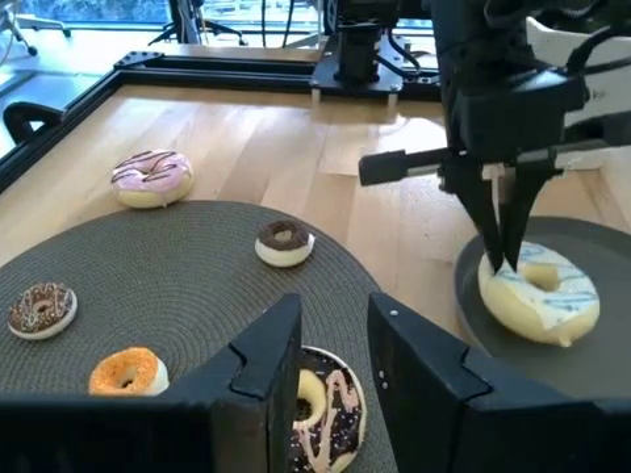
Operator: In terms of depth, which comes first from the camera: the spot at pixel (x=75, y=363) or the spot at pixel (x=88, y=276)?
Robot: The spot at pixel (x=75, y=363).
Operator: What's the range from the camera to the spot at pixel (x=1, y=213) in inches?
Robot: 17.3 inches.
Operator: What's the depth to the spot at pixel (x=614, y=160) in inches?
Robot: 19.7 inches.
